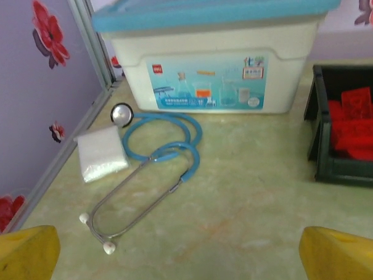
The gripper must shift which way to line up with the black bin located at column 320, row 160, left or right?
right
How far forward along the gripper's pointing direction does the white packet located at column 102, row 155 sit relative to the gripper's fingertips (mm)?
243 millimetres
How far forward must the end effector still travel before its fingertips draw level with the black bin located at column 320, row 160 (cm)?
16.2 centimetres
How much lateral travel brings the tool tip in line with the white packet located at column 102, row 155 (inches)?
left: 4.6 inches
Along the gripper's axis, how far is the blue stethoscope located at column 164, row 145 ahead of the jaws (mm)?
253 millimetres
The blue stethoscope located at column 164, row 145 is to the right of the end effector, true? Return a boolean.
false
